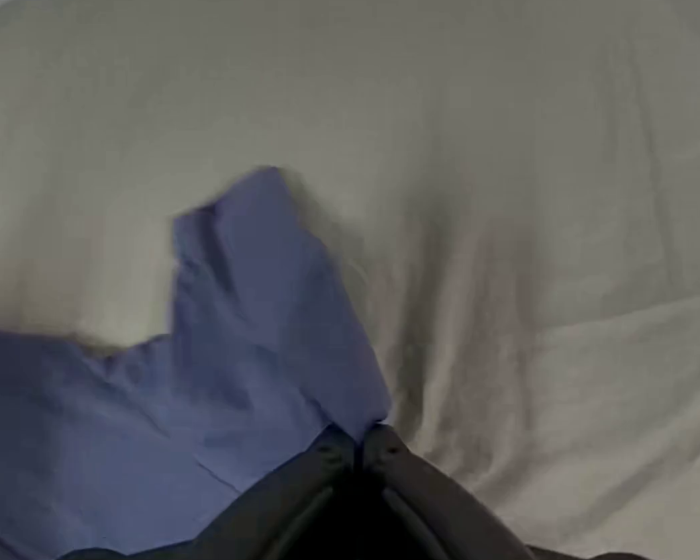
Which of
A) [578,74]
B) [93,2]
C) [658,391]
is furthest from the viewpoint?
[93,2]

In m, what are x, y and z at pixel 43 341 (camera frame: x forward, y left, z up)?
(0.223, 0.228, -0.049)

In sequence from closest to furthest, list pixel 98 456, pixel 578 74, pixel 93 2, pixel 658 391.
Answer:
pixel 658 391, pixel 98 456, pixel 578 74, pixel 93 2

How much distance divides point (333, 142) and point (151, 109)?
17.7cm

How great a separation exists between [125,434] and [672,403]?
347 millimetres

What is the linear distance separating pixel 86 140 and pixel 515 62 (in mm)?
388

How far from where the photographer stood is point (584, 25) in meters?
0.279

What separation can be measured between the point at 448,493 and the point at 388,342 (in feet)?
0.442

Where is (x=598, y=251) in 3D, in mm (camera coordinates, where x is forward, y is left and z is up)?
(207, -156, 16)

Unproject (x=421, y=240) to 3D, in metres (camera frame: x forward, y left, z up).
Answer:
(0.222, -0.042, 0.023)

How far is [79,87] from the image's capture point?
32.0 centimetres

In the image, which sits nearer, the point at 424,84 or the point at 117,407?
the point at 117,407

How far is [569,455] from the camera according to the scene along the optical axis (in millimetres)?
175

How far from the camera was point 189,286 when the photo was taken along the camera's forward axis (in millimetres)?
216

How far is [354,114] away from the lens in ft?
0.844

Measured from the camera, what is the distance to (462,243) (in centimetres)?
21.8

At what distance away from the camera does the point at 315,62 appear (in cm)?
28.2

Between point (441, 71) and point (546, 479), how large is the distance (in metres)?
0.292

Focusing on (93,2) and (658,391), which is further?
(93,2)

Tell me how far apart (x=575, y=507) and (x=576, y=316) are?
0.112m

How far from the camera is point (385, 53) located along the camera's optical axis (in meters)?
0.278

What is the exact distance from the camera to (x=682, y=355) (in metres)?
0.179
